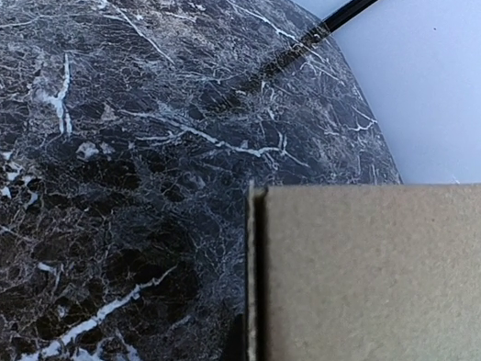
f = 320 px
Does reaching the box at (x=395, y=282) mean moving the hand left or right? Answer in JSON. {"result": "right"}
